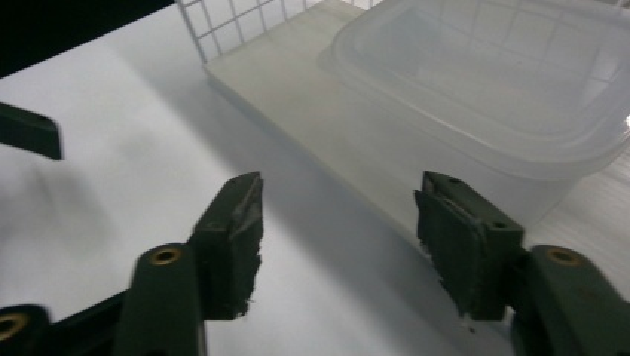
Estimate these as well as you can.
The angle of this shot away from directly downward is 37°.
